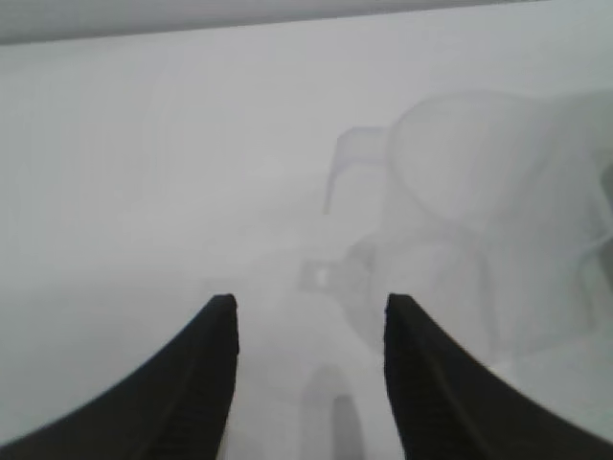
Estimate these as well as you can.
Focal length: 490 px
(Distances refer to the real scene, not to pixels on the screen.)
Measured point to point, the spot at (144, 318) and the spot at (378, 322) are 92 mm apart.
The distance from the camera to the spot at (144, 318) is 193 mm.
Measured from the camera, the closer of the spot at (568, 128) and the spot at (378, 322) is the spot at (378, 322).
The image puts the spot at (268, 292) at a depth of 204 mm.
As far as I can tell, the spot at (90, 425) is 68 mm from the camera.
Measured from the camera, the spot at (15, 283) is 201 mm away.
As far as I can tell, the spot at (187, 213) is 232 mm from the camera.
